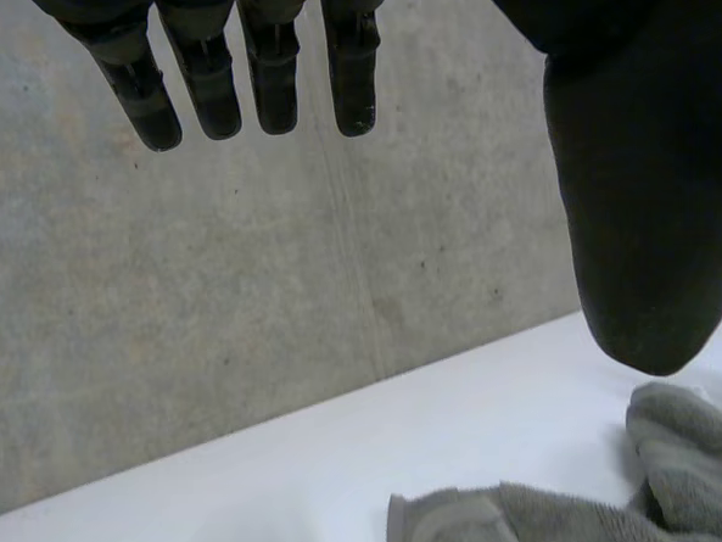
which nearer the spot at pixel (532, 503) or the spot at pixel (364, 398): The spot at pixel (532, 503).
